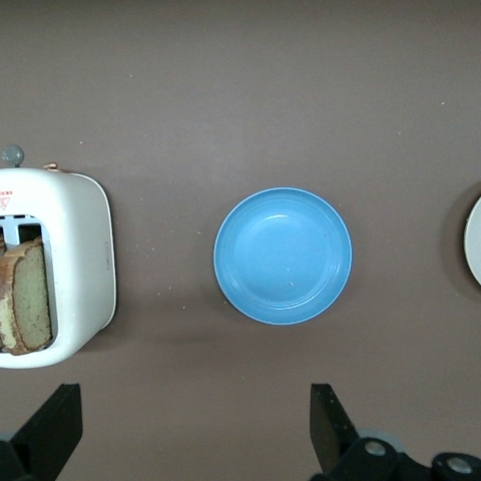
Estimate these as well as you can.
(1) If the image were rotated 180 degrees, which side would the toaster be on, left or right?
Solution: right
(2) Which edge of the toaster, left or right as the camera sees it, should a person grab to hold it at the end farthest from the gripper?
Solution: left
